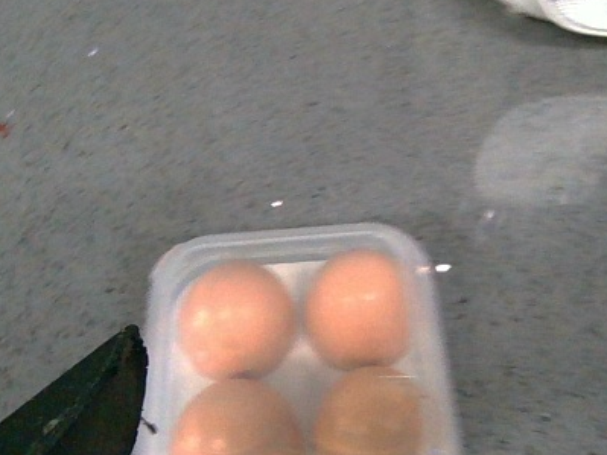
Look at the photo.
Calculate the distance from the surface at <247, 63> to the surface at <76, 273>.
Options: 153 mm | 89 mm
153 mm
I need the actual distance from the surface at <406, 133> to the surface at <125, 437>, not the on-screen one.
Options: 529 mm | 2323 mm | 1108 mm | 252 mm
252 mm
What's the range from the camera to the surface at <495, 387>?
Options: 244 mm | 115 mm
244 mm
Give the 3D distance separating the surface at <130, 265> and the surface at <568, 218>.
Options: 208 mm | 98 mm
208 mm
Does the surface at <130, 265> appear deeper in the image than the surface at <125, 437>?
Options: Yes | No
Yes
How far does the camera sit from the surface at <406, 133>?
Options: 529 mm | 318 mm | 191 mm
318 mm
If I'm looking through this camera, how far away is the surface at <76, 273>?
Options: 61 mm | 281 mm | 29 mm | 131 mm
281 mm
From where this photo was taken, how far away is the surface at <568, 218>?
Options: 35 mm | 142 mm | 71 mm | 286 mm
286 mm
